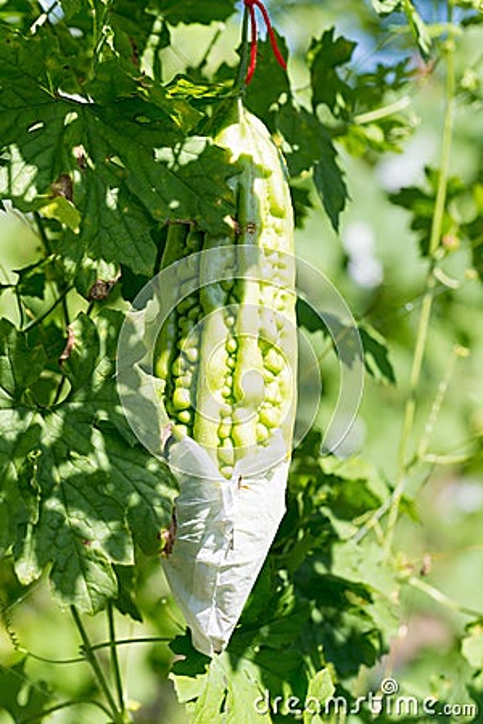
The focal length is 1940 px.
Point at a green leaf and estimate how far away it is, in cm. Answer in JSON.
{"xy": [314, 156], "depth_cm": 92.2}
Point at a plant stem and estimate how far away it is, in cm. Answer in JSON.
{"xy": [429, 298], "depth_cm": 116.7}
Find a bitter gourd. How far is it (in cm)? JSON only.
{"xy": [227, 386], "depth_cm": 80.5}
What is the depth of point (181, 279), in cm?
81.9
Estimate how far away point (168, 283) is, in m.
0.822
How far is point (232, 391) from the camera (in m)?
0.805
